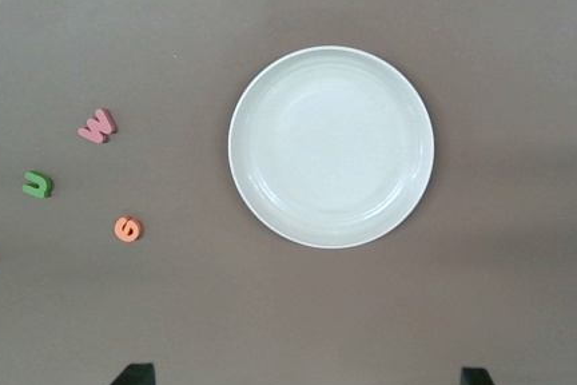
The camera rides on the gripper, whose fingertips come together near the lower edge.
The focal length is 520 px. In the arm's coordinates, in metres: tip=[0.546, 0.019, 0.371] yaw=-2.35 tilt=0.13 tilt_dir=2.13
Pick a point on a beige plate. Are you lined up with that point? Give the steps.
Beige plate: at (331, 147)
Where the gripper would land: (342, 162)
Error right in the image ≈ -0.011 m
Error up in the image ≈ 0.015 m
Image right, in the arm's axes = (cos(yaw), sin(yaw)) = (cos(-2.35), sin(-2.35)) = (-0.703, -0.711)
Image up, in the arm's axes = (-sin(yaw), cos(yaw)) = (0.711, -0.703)
Move = error right × image right + error up × image up = -0.011 × (-0.703, -0.711) + 0.015 × (0.711, -0.703) = (0.018, -0.003) m
New position = tip + move = (0.546, 0.019) + (0.018, -0.003) = (0.564, 0.016) m
Length of the move = √(0.018² + (-0.003)²) = 0.018 m
Lined up (within 0.02 m)? 0.018 < 0.02, so yes
